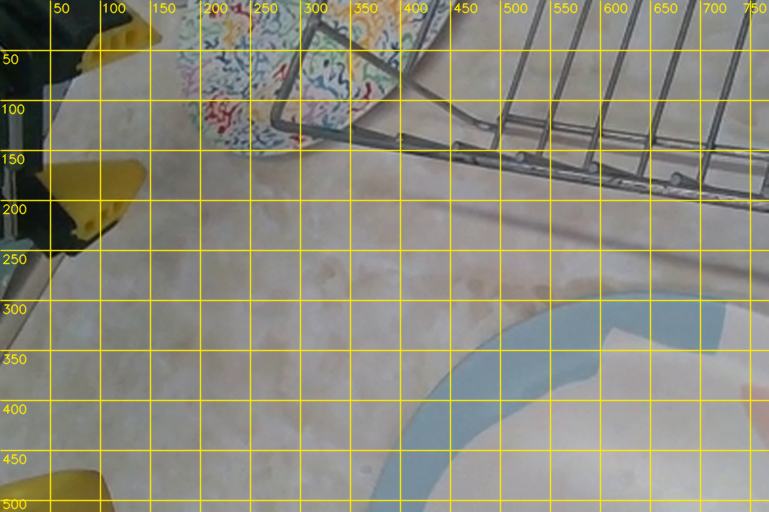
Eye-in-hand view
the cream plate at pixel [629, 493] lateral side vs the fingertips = right
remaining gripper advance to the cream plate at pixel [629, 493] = 0.147 meters
